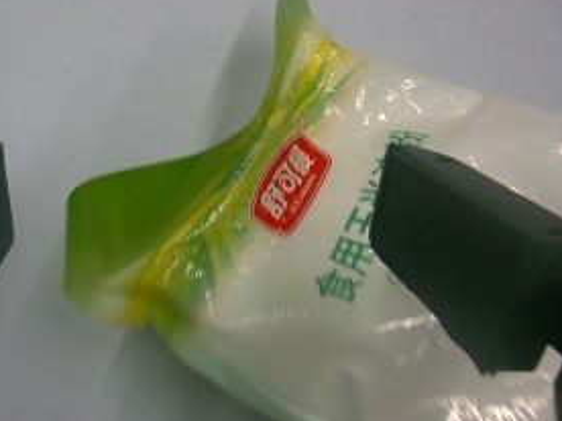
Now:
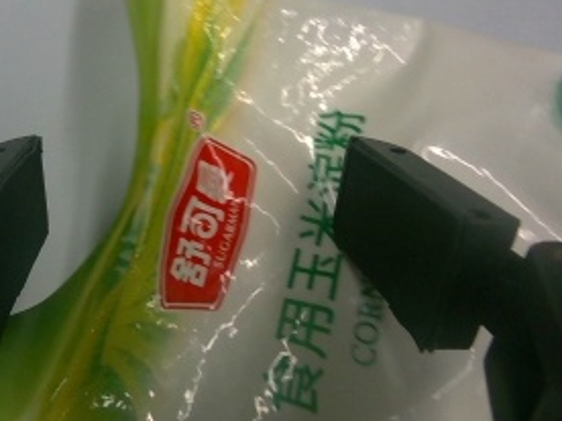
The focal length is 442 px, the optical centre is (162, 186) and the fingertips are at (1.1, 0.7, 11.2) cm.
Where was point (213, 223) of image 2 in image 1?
[293, 185]
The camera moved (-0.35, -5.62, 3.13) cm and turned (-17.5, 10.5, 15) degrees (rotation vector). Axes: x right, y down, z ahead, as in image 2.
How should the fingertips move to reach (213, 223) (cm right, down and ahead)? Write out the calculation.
In image 1: (293, 185)
Lens distortion: small
Corrected for the turn = (293, 185) rotated by (17.5, -10.5, -15) degrees = (191, 24)
Disparity in y = 24 - 223 = -199 px
Pixels from centre = 24 - 186 = -162 px
Depth = (focal length × move down - pixels from centre × move ahead) / disparity = (442 × (-5.62) - (-162) × 3.13) / (-199) = (-2484.04 - (-507.06)) / (-199) = -1976.98 / (-199) = 9.9 cm
Right of the camera = (x - centre x) × depth / focal length = (213 - 162) × 9.9 / 442 = 1.1 cm
Down from the camera = (y - centre y) × depth / focal length = (223 - 186) × 9.9 / 442 = 0.8 cm
From the fingertips = (right, down, depth) - fingertips = (1.1, 0.8, 9.9) - (1.1, 0.7, 11.2) = (0.0, 0.1, -1.3) cm
If I closed now, would that point be between the fingertips? yes
